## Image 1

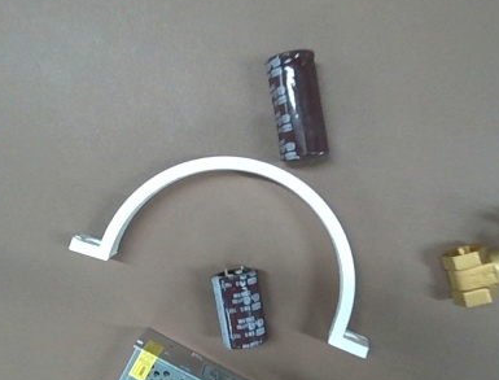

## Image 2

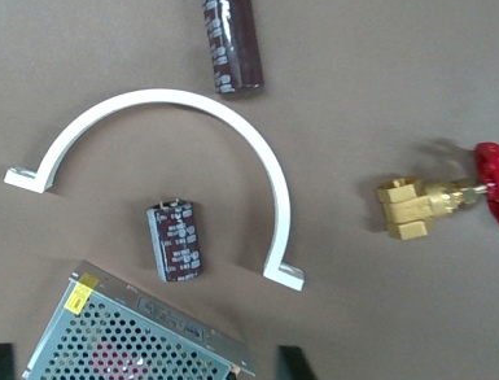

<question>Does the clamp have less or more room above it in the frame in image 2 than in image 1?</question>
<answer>Less</answer>
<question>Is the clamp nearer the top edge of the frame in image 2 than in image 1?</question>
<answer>Yes</answer>
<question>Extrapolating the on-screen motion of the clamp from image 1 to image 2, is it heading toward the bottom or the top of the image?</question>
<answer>The top</answer>
